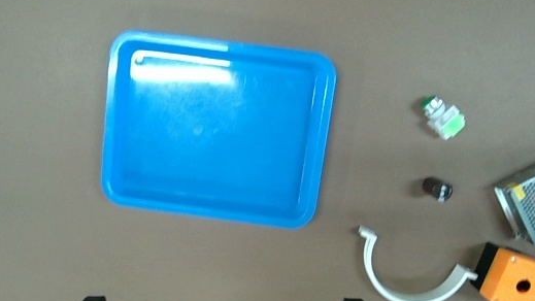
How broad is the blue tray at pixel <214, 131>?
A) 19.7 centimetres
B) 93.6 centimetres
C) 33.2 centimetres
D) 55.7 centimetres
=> C
